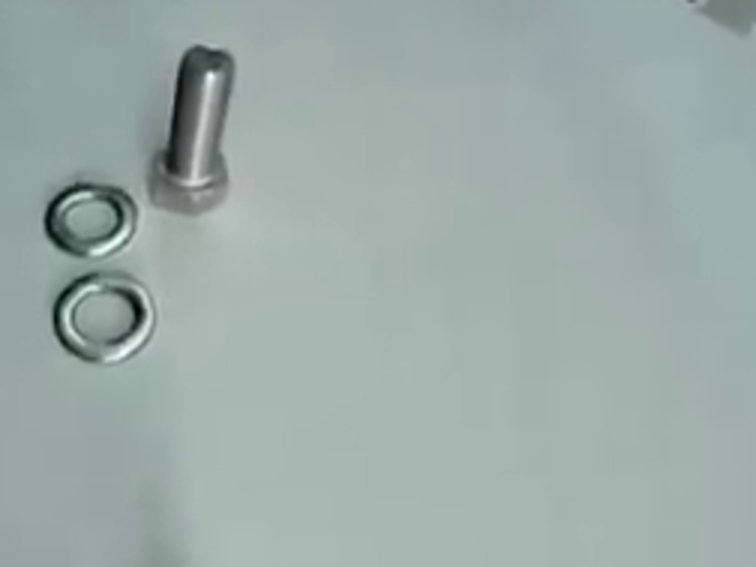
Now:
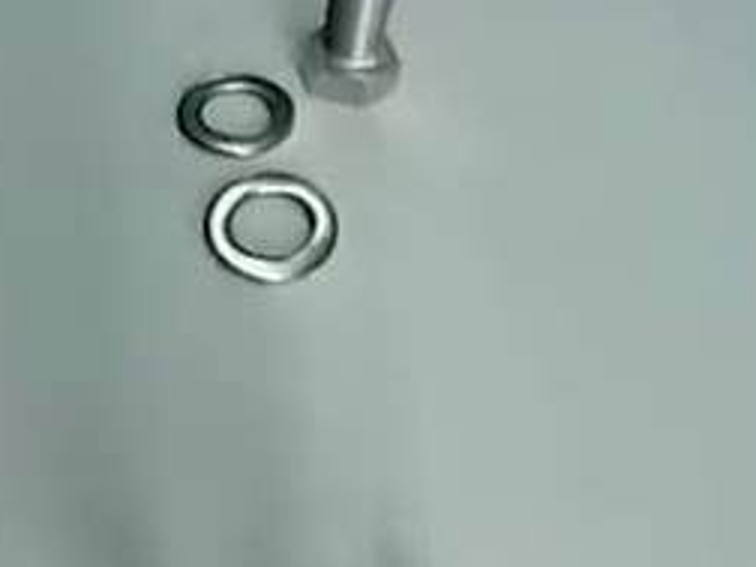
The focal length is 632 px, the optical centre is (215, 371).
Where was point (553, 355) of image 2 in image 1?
[324, 431]
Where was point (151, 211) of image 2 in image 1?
[11, 297]
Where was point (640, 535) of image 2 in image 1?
out of view
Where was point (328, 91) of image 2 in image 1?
[167, 202]
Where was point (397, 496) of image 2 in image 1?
[179, 533]
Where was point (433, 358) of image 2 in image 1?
[219, 429]
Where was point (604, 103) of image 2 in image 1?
[424, 210]
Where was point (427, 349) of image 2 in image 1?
[215, 422]
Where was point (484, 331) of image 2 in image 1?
[266, 409]
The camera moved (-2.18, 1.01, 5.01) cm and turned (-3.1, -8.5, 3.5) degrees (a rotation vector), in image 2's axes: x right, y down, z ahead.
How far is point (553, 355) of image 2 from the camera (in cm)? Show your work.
In image 1: (324, 431)
Lens distortion: too large to triangulate
Estimated depth ≈ 14.9 cm
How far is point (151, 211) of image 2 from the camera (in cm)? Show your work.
In image 1: (11, 297)
Lens distortion: too large to triangulate
Estimated depth ≈ 17.0 cm
